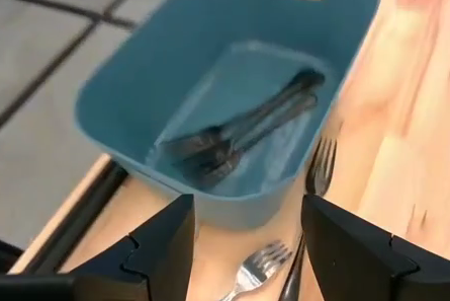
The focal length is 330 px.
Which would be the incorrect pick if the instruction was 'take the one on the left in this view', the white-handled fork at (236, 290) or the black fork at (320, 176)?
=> the black fork
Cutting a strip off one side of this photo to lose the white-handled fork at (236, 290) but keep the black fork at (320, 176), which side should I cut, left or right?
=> left
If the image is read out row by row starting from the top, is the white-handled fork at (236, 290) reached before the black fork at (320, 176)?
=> no
